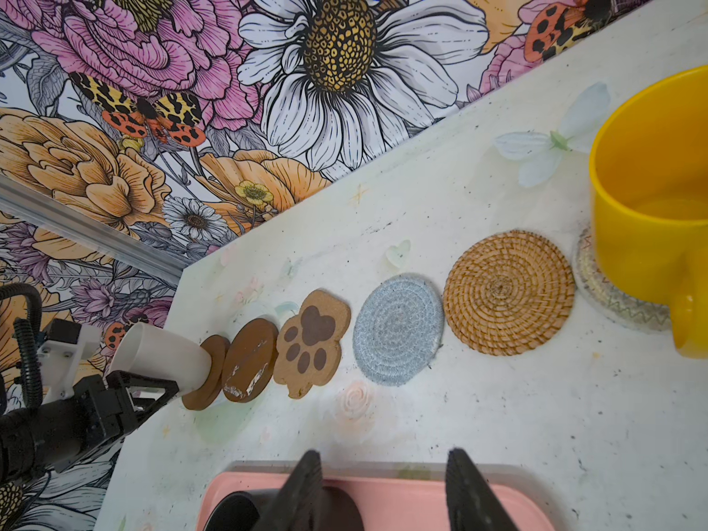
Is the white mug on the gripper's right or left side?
Left.
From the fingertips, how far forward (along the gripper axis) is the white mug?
26.8 centimetres.
